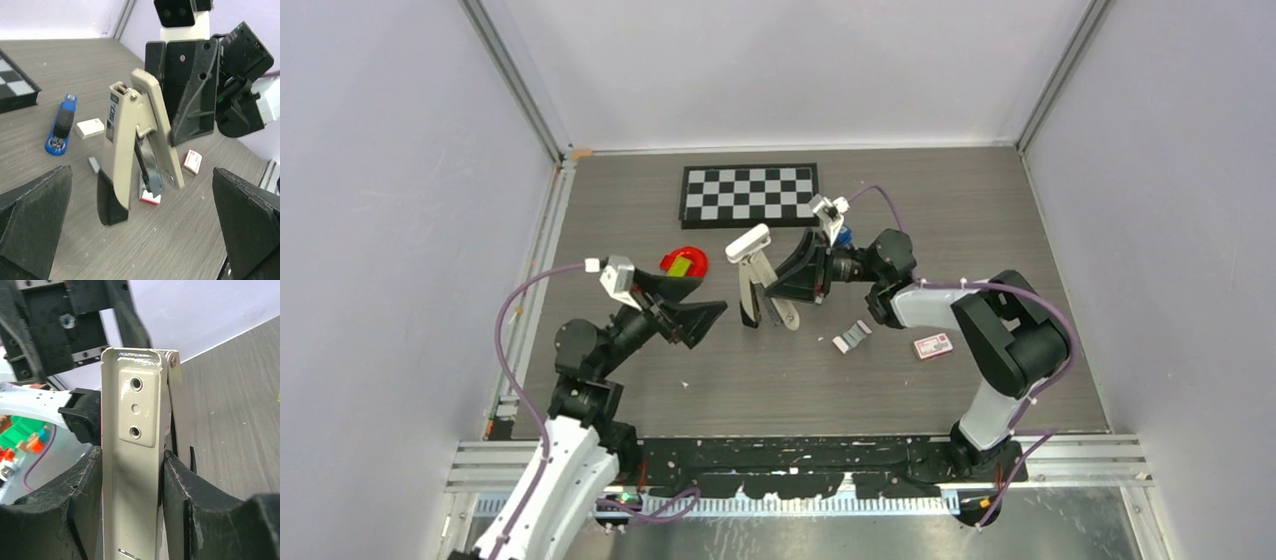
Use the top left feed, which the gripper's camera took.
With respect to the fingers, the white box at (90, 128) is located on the left.
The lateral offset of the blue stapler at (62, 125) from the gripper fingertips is 14 cm left.
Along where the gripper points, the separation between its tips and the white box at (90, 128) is 27 cm.
